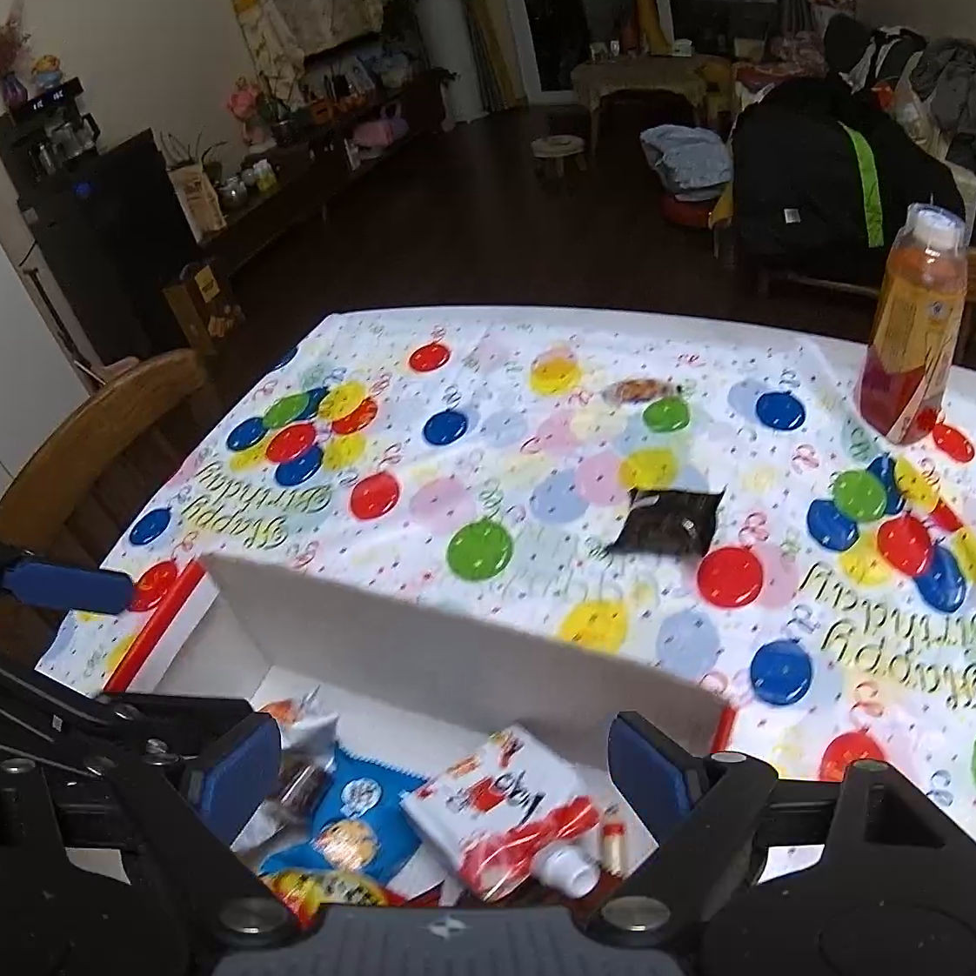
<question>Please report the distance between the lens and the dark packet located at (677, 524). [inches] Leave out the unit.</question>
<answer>14.9</answer>
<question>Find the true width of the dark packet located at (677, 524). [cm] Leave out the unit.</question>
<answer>4.0</answer>
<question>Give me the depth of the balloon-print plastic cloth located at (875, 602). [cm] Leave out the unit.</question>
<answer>34.3</answer>
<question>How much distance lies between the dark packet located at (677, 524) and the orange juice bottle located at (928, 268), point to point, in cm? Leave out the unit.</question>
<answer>26.1</answer>
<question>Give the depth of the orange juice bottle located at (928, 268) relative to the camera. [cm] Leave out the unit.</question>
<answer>31.2</answer>
